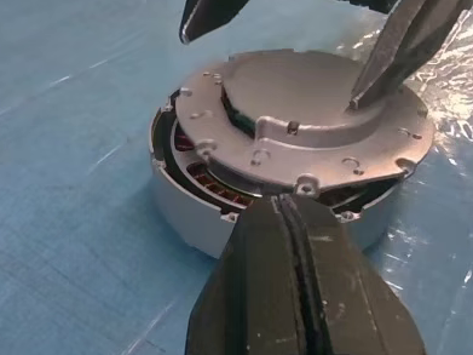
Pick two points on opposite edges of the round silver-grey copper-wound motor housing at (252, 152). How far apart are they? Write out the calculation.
Real span ~ 9.1 cm
Endpoints: (152, 157), (431, 144)
Span in the image = sqrt((431 - 152)**2 + (157 - 144)**2) = 279 px
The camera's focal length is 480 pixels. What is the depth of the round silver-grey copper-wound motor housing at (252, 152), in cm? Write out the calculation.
Depth = focal length * real span / span in the image = 480 * 9.1 / 279 = 15.7 cm
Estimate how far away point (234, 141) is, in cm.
15.3
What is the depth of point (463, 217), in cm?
18.2
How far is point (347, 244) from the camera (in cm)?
7.7
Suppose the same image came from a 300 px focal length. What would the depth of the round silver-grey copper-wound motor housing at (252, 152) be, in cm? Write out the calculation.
Depth = focal length * real span / span in the image = 300 * 9.1 / 279 = 9.8 cm
